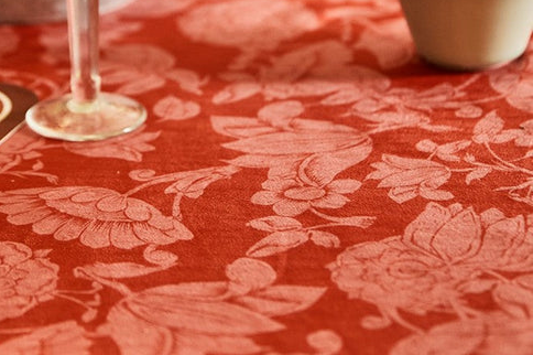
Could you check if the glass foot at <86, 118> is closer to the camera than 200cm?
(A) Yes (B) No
A
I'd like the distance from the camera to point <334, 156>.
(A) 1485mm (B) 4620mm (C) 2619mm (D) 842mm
D
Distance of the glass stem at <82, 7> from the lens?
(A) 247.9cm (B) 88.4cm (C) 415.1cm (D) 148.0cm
B
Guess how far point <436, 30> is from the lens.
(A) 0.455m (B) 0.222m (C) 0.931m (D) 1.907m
C
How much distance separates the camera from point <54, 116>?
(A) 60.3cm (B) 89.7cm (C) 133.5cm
B
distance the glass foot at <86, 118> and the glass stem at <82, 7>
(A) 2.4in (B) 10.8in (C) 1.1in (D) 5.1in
A
